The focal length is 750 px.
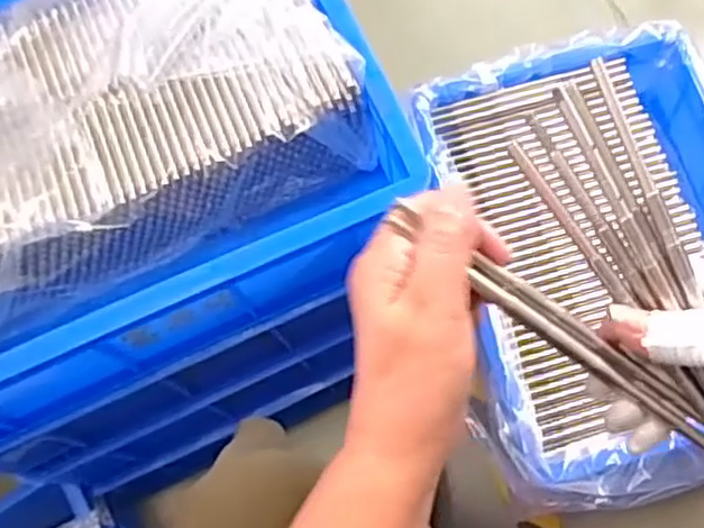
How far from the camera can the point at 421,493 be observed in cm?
33.9

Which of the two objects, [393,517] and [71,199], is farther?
[71,199]

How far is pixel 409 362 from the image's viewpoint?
315 millimetres

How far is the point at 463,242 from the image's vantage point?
12.64 inches

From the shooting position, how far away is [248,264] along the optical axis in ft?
1.714

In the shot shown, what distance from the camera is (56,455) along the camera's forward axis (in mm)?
683

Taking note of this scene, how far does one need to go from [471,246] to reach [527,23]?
0.769m

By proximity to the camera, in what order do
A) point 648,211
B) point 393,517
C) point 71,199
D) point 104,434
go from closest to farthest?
point 393,517
point 648,211
point 71,199
point 104,434

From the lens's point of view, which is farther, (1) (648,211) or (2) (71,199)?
(2) (71,199)

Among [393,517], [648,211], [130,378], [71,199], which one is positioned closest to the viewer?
[393,517]

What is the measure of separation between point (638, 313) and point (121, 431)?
0.513 metres

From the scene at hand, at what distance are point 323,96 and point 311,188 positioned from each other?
10.0 cm

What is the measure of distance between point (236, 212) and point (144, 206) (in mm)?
74

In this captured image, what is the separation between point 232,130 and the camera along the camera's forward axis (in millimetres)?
564

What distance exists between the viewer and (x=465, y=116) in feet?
2.411

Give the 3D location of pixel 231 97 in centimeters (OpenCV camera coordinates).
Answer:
(-8.6, -12.3, 56.9)

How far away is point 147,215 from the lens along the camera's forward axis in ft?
1.884

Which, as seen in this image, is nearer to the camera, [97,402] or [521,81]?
[97,402]

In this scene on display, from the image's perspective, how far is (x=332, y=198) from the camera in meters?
0.639

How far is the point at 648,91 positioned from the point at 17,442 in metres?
0.710

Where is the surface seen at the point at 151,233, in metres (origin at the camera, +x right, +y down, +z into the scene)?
(-0.147, -0.024, 0.594)

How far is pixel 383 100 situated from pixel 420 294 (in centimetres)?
25.6

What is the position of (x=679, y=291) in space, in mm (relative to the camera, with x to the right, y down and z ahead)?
(165, 14, 358)
